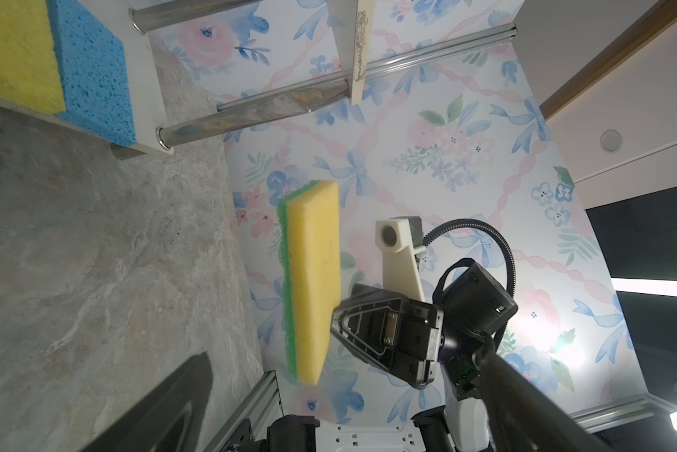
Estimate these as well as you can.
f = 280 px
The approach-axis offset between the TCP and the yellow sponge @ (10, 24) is 183 millimeters.
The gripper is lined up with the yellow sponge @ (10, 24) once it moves 242 millimeters left and 108 millimeters up.
